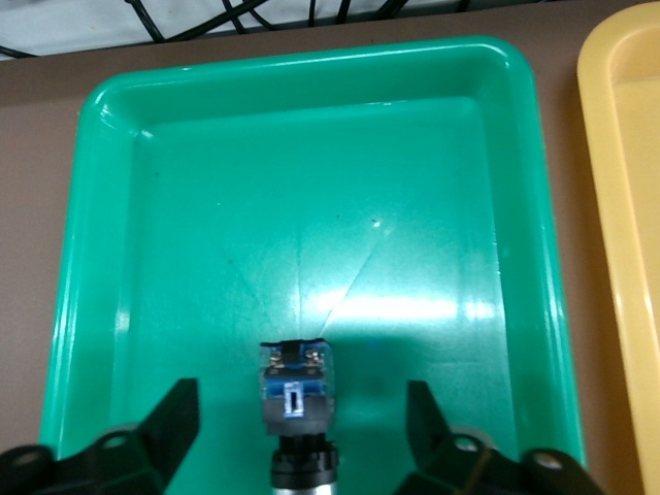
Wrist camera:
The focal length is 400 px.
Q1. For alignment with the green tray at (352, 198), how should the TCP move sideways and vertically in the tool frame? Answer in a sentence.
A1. For the TCP to aim directly at the green tray at (352, 198), the required in-plane correction is 23 mm to the right and 81 mm up.

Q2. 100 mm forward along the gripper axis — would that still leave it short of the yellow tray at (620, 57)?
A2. no

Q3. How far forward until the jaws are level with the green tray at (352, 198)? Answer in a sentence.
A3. Along the tool axis, the green tray at (352, 198) sits beyond the tool tip by 72 mm.

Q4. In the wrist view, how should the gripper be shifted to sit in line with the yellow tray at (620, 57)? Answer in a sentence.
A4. Lining the jaws up with the yellow tray at (620, 57) requires a translation of 161 mm to the right and 153 mm up.

